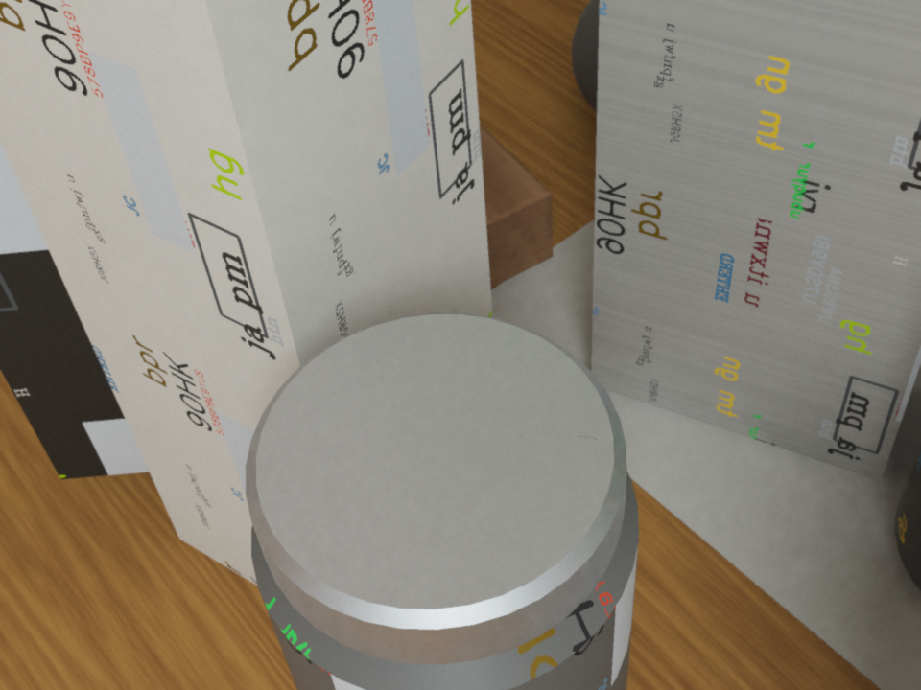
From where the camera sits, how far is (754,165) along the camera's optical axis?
295mm

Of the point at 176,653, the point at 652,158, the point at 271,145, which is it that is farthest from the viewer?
the point at 176,653

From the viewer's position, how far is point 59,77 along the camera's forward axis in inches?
8.50

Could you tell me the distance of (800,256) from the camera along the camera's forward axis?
1.014 feet

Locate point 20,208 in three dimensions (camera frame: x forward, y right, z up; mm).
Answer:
(294, -103, 32)

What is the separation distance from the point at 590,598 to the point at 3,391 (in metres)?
0.269

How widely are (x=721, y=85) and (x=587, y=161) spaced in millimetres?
173

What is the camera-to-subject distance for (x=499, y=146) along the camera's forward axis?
415 millimetres

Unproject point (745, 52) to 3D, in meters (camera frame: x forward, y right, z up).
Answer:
(0.273, 0.062, 0.064)

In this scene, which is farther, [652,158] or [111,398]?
[111,398]

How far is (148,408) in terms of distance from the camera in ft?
0.993

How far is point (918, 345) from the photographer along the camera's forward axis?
1.027 feet

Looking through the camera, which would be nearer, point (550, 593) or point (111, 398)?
point (550, 593)

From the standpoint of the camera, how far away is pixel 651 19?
27.8 centimetres

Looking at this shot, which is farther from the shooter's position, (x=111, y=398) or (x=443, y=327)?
(x=111, y=398)

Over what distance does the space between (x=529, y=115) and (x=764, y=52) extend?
0.680 ft

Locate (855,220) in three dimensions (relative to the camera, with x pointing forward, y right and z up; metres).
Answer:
(0.293, 0.092, 0.029)

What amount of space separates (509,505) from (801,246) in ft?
0.497

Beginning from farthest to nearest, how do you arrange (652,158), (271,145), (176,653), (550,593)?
(176,653) → (652,158) → (271,145) → (550,593)

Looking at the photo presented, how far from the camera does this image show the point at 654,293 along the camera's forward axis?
34.3 cm

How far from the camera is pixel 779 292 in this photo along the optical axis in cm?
32.2

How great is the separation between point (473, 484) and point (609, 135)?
0.477 ft

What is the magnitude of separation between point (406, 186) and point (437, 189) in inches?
0.52
